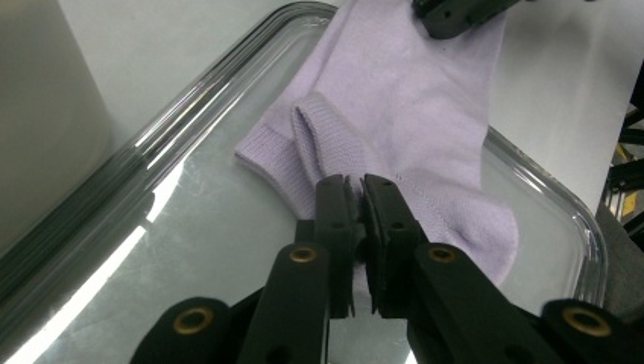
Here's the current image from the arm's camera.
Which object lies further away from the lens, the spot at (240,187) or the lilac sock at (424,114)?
The lilac sock at (424,114)
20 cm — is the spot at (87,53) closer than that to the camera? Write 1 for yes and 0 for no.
1
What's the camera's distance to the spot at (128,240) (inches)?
Approximately 4 in
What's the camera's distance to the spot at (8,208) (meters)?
Approximately 0.08 m
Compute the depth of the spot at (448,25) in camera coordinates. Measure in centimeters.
Approximately 16 cm
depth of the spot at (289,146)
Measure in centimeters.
Approximately 12 cm
